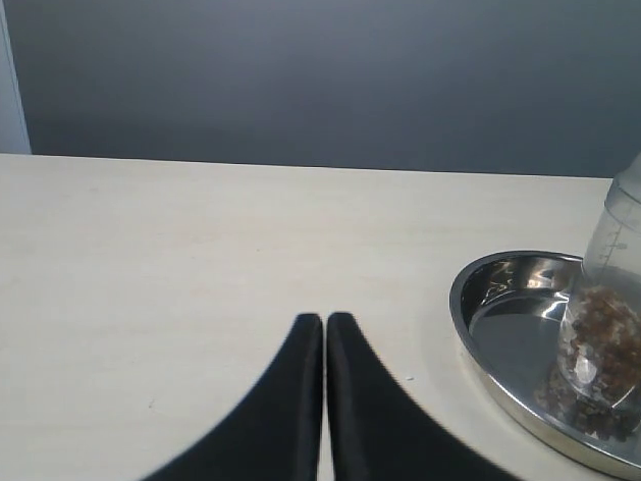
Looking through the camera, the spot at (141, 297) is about 17 inches away.
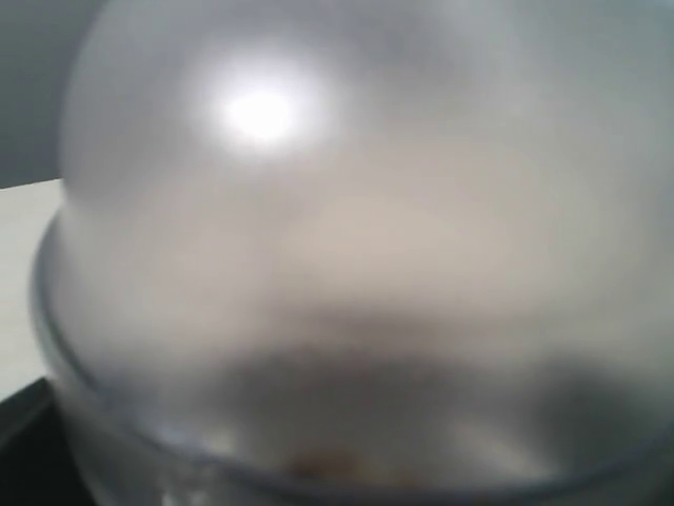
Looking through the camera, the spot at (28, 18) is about 24 inches away.
